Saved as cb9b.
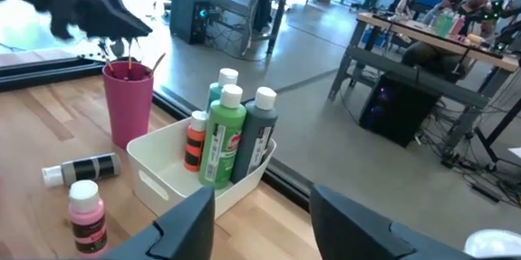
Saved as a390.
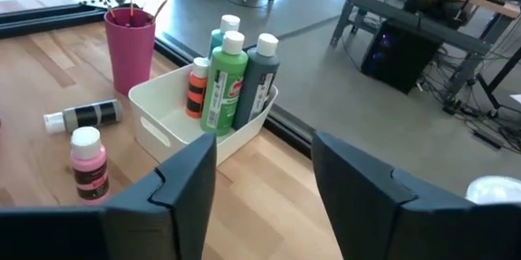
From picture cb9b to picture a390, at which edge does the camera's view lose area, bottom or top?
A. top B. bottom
A.
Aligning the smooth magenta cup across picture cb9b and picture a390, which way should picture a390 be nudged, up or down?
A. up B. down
B.
